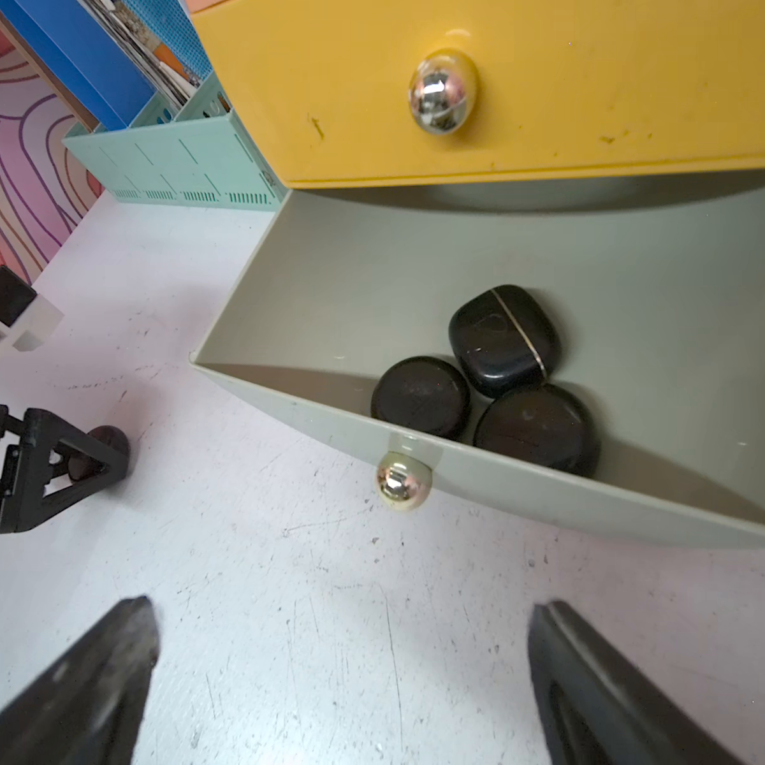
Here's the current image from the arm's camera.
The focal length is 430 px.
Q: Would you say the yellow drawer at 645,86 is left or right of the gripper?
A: Right
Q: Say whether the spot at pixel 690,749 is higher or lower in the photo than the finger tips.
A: Lower
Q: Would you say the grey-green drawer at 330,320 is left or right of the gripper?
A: Left
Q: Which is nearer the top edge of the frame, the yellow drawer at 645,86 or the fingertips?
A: The yellow drawer at 645,86
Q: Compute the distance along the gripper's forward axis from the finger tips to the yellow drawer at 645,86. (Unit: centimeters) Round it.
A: 9cm
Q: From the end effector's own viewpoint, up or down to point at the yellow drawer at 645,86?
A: Up
